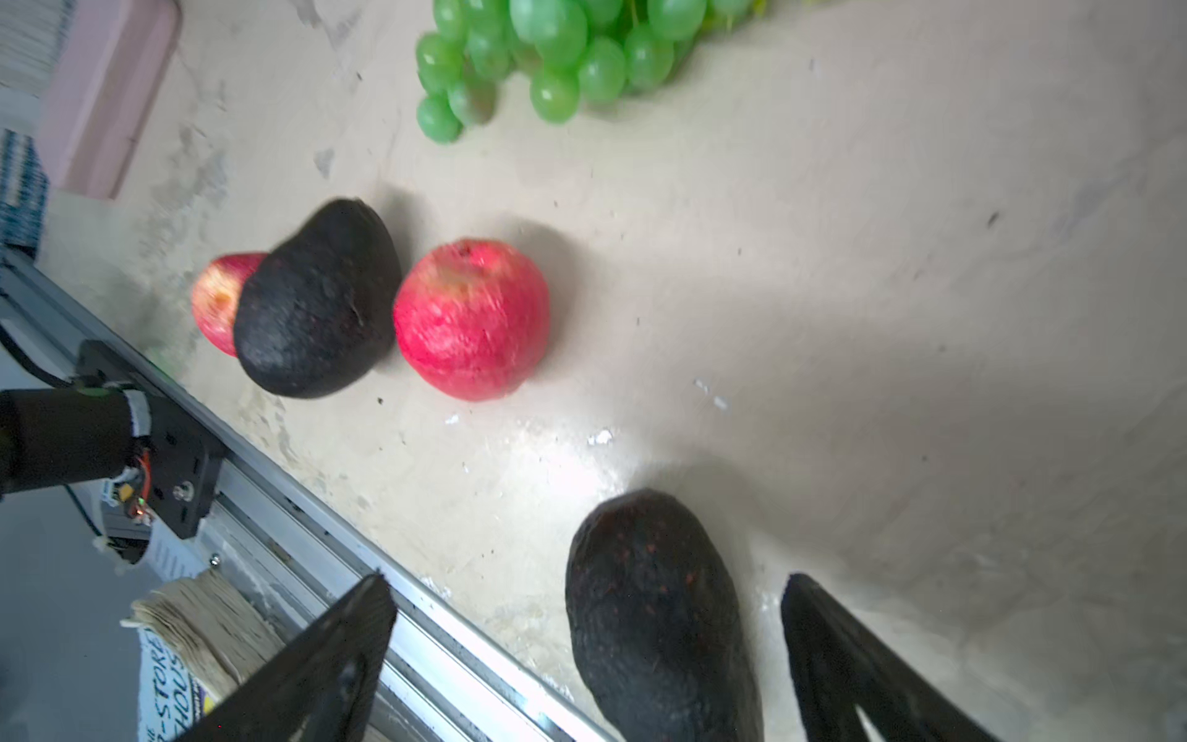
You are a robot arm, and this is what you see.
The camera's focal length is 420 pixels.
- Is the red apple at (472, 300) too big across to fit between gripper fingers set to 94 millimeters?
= No
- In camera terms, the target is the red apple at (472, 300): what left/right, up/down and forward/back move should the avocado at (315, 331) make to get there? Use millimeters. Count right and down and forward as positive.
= 75, -8, -31
